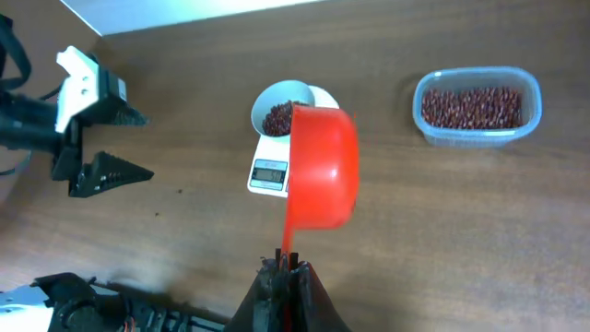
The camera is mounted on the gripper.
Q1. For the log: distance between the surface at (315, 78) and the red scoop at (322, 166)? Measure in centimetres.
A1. 57

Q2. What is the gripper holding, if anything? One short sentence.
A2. It is holding a red scoop.

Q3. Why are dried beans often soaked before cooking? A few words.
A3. To shorten the cooking time

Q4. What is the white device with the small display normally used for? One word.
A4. Weighing

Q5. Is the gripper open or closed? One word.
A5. Closed

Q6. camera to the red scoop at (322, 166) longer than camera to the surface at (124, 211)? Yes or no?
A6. No.

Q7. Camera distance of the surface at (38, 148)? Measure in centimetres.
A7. 31

